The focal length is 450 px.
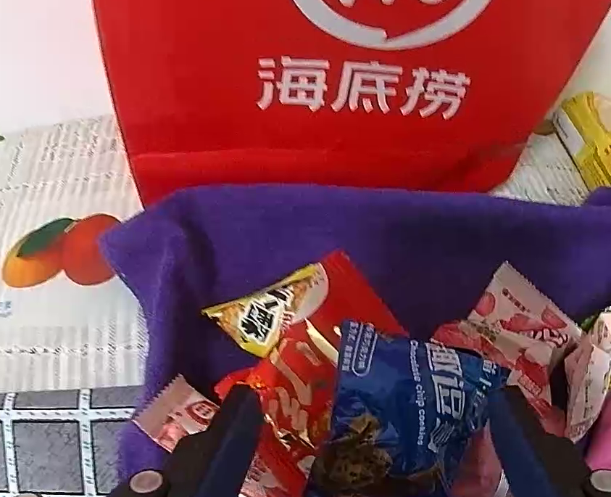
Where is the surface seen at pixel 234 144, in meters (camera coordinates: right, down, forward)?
(-0.035, -0.050, 0.213)

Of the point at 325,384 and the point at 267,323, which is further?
the point at 267,323

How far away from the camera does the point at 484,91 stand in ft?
0.634

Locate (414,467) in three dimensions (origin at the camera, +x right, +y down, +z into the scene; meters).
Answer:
(0.029, 0.060, 0.110)

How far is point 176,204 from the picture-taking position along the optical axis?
0.206 m

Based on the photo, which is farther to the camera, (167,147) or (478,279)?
(478,279)

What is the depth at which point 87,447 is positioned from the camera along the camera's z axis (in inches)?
6.66

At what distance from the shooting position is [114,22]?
146 mm

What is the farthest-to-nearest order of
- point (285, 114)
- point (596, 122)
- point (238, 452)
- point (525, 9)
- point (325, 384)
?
point (596, 122) > point (285, 114) > point (525, 9) > point (325, 384) > point (238, 452)

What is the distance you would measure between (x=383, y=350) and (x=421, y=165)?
141 mm

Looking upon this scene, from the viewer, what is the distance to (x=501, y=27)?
162 mm

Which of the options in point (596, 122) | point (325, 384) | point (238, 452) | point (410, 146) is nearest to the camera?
point (238, 452)

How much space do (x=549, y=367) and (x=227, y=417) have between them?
157mm

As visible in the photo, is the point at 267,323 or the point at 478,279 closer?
the point at 267,323

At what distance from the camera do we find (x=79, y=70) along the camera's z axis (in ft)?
0.885

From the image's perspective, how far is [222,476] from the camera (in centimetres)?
8.2

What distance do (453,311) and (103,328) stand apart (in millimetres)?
181

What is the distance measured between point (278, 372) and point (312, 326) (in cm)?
1.9

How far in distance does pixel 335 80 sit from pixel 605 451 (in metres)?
0.219

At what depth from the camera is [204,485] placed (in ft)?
0.241

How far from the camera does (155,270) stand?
0.192m

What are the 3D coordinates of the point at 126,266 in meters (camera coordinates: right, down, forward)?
(-0.084, 0.007, 0.197)

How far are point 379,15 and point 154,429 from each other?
0.569ft
